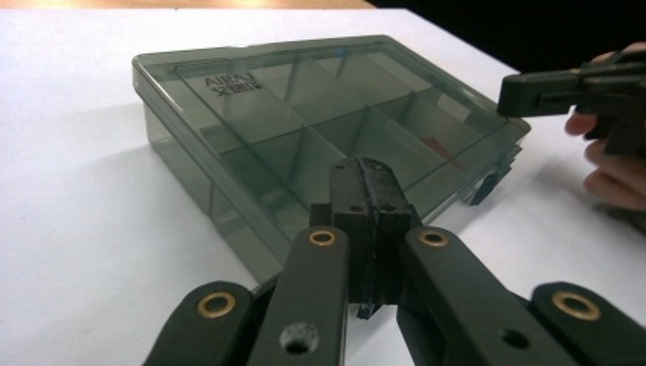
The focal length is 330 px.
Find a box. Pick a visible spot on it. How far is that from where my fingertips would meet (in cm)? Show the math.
Where the fingertips would meet: pixel (352, 188), depth ≈ 11.2 cm
Box: pixel (262, 110), depth ≈ 15.7 cm
Ahead = object depth − fingertip depth = 15.7 − 11.2 = 4.5 cm
Right of the fingertips ≈ -3.8 cm
Down from the fingertips ≈ -3.6 cm
Straight-line distance = √(ahead² + right² + down²) = √(4.5² + (-3.8)² + (-3.6)²) = 6.9 cm
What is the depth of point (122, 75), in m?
0.212
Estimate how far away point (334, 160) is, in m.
0.147
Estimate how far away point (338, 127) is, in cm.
17.4
